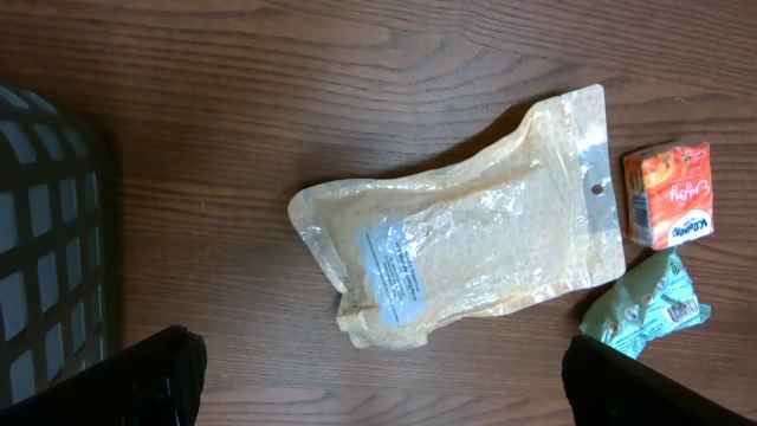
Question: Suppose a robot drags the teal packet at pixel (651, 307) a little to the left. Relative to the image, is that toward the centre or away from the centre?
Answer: toward the centre

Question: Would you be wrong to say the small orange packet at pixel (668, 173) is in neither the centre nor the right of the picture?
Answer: yes

